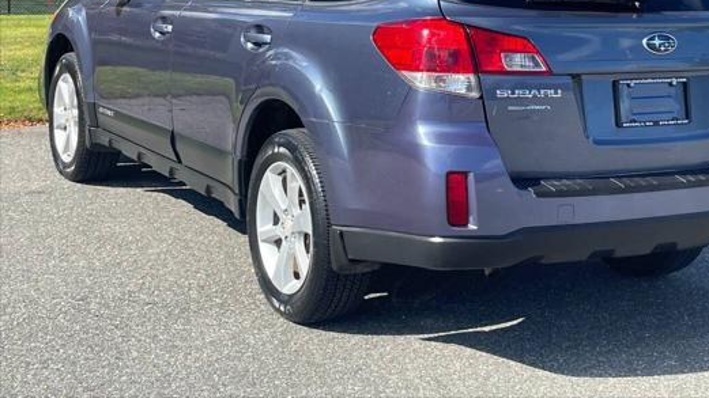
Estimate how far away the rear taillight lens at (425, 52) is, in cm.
404.3
